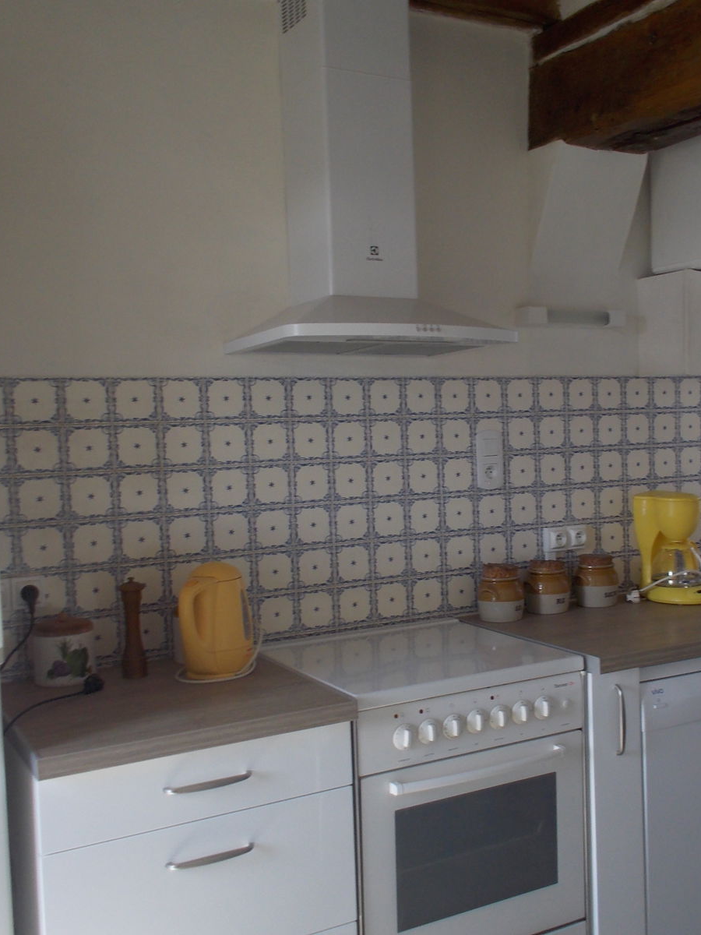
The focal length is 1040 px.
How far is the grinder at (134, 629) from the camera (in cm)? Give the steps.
Opposite edges: (131, 578), (134, 679)
Physical span ~ 23.2 cm
Span in pixels = sqrt((134 - 131)**2 + (679 - 578)**2) = 101 px
Distance from the camera = focal length * physical span / span in pixels = 1040 * 23.2 / 101 = 238.9 cm
